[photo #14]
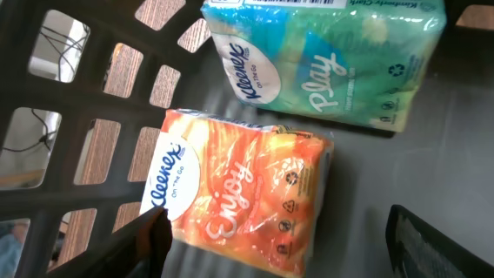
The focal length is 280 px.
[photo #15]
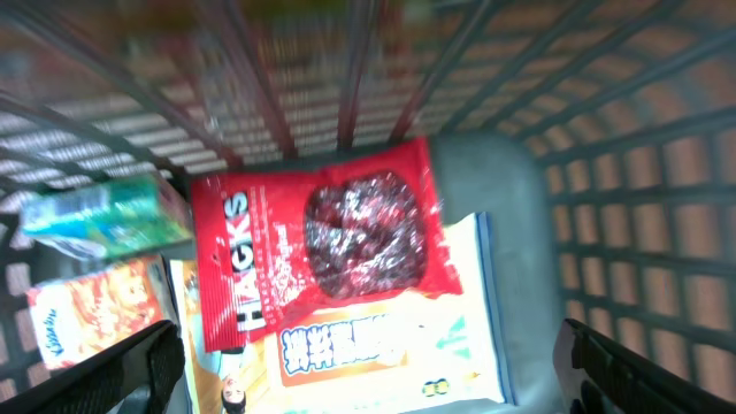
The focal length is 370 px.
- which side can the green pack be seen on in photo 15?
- Left.
